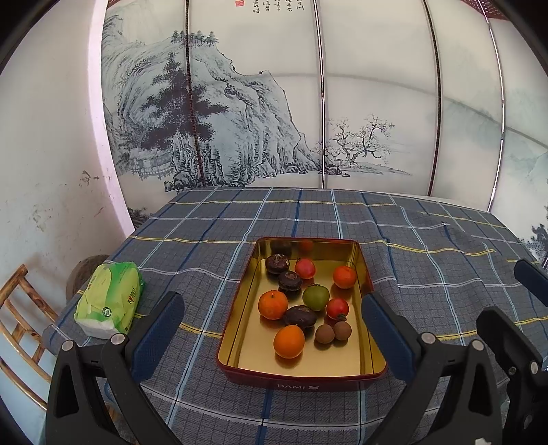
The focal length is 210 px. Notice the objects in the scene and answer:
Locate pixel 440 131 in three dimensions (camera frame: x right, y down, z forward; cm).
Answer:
(69.4, -41.5, 58.5)

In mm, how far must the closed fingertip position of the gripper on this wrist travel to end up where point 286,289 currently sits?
191

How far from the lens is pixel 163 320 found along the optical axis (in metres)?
0.08

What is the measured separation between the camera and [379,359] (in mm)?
177

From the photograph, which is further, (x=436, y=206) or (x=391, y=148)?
(x=391, y=148)

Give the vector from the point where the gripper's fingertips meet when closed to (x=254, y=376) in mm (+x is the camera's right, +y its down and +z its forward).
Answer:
(-18, 107, 40)

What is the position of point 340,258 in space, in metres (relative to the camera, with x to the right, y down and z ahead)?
(0.124, 0.048, 0.368)

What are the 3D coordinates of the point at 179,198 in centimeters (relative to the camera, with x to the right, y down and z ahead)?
(-33.7, -12.5, 71.1)

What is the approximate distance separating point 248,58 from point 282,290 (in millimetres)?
770

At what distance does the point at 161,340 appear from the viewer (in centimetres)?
7.6

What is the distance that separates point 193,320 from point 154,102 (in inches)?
33.27

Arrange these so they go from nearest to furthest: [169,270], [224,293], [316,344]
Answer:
[316,344] → [224,293] → [169,270]

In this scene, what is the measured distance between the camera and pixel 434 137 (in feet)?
2.00

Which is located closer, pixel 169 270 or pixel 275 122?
pixel 169 270

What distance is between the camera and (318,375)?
0.663 feet

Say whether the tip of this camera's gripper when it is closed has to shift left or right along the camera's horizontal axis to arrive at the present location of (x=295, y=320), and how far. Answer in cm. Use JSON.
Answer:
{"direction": "right", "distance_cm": 2.9}

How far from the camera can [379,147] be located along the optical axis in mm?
701

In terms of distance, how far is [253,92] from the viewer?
0.65 meters

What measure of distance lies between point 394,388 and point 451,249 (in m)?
0.37

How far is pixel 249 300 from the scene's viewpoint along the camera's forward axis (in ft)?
0.98

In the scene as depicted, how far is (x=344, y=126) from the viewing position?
69.2 cm

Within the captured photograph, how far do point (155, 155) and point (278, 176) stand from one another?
0.55 meters

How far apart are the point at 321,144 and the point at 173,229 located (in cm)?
60.4

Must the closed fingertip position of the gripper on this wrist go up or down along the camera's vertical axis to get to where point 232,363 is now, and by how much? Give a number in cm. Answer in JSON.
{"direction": "down", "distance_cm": 11.5}

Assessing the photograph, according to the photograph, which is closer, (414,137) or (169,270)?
(169,270)

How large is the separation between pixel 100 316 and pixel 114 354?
0.27 meters

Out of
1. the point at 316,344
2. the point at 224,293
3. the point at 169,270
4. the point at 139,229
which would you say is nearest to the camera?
the point at 316,344
